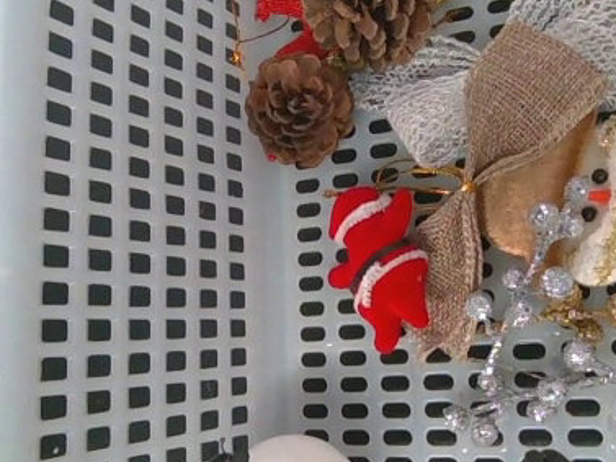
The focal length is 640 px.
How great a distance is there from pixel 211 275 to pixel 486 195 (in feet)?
0.32

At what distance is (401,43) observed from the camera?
0.22m

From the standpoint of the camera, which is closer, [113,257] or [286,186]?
[113,257]

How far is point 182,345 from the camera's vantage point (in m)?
0.22

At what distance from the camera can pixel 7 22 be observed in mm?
187

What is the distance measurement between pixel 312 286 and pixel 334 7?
0.10 meters

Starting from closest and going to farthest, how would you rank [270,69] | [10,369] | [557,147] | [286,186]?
[10,369] → [557,147] → [270,69] → [286,186]

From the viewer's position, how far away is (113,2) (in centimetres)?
21.4

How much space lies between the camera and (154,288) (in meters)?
0.21

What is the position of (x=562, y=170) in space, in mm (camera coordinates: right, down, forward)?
(80, -19, 195)

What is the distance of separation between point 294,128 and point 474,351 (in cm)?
9.7

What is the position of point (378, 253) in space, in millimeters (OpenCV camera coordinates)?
(23, 8, 211)

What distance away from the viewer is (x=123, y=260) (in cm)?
20.3

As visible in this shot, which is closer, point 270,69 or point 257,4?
point 270,69

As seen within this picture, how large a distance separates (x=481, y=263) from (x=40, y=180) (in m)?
0.13

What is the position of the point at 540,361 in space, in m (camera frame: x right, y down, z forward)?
(0.077, 0.043, 0.204)

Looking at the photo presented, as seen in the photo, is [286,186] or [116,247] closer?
[116,247]

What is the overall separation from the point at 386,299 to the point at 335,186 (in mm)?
56

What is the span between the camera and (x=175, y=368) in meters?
0.21

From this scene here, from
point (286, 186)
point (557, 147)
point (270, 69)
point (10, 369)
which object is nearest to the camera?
point (10, 369)

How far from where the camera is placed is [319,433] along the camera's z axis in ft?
0.77

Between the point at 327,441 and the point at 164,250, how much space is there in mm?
91

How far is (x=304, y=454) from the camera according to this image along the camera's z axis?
0.20m
